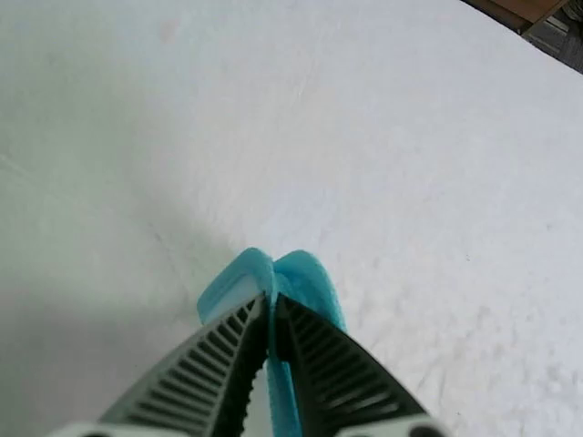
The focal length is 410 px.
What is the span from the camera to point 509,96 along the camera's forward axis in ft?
1.127

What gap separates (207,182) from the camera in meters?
0.304

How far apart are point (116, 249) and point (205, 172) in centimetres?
8.3

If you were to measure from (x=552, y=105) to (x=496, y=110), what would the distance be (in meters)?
0.053

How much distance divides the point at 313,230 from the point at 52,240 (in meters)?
0.184

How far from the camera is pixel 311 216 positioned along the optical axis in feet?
1.024

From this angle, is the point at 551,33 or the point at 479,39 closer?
the point at 479,39

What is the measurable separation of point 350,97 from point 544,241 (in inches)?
7.73

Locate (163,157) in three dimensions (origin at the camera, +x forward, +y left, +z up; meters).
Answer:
(0.302, 0.095, 0.044)

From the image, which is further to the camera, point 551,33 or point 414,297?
point 551,33

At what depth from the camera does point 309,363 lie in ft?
0.337

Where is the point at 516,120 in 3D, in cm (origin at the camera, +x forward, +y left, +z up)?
(34.3, -18.5, 8.1)

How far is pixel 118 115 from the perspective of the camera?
30.0cm

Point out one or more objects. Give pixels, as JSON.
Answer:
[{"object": "pouch", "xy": [310, 278]}]

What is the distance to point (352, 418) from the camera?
0.086m

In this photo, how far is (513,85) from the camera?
0.345 metres

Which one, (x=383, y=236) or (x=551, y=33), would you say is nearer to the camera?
(x=383, y=236)

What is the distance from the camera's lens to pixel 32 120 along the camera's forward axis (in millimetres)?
292
